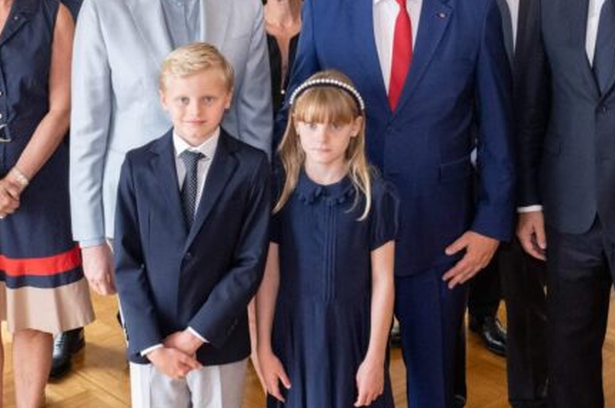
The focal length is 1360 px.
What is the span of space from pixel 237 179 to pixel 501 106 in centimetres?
71

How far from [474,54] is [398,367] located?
1743 millimetres

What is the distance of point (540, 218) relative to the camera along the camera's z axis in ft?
11.1

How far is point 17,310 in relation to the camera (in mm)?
3702

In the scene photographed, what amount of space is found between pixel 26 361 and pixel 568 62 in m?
1.72

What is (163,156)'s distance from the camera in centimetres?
301

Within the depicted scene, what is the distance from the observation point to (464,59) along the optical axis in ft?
10.6

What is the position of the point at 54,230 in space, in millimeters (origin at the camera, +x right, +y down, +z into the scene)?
(-674, 70, 3672)

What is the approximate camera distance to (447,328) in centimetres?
340

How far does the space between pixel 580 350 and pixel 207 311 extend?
39.6 inches

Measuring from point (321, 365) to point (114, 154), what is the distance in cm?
72

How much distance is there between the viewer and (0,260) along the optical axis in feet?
12.1

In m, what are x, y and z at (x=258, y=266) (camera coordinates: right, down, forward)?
(-0.11, 0.14, 3.04)

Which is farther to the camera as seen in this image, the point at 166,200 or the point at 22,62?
the point at 22,62

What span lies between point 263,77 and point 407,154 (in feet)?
1.36

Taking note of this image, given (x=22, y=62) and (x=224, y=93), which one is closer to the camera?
(x=224, y=93)

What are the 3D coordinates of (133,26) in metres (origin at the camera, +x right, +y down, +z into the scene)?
(-0.42, -0.43, 3.26)

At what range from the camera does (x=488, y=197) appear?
3.30 meters

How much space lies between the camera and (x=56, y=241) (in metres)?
3.68

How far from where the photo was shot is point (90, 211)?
3.29 metres
